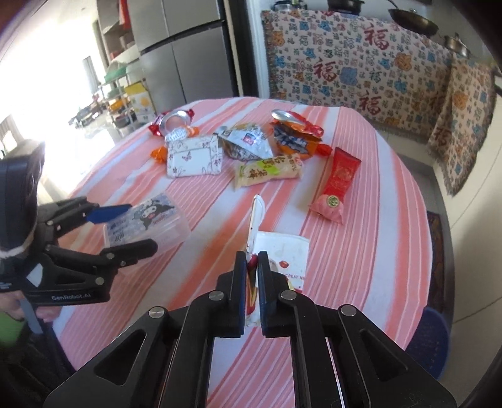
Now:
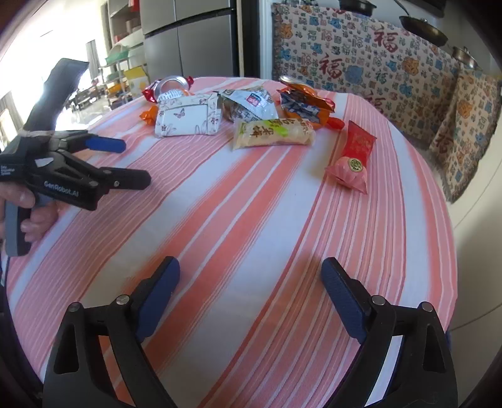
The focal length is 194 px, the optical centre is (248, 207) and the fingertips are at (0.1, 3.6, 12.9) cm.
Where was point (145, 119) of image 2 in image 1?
[156, 159]
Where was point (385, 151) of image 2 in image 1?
[368, 172]
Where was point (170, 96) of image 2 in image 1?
[176, 136]
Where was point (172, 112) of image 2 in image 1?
[180, 156]
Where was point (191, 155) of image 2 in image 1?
[202, 196]
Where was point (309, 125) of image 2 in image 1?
[297, 161]
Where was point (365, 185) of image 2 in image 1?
[341, 217]
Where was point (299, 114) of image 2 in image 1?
[290, 147]
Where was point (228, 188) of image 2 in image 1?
[231, 231]
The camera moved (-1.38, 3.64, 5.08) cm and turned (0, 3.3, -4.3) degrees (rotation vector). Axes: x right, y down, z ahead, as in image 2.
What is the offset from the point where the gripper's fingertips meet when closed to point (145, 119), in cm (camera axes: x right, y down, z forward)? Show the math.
Same point in image 1: (156, 159)
Lens distortion: too large to triangulate
Estimated depth ≈ 23.8 cm
Right of the camera ≈ -15.5 cm
Down from the camera ≈ -13.1 cm
Offset = (right, down, depth) - fingertips = (-15.5, -13.1, 23.8) - (0.1, 3.6, 12.9) = (-15.6, -16.7, 10.9) cm
Between the fingers? no
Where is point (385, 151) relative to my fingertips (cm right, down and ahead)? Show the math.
Same point in image 1: (368, 172)
Lens distortion: too large to triangulate
Estimated depth ≈ 20.2 cm
Right of the camera ≈ 17.9 cm
Down from the camera ≈ -7.4 cm
Offset = (right, down, depth) - fingertips = (17.9, -7.4, 20.2) - (0.1, 3.6, 12.9) = (17.8, -11.0, 7.3) cm
Between the fingers? no
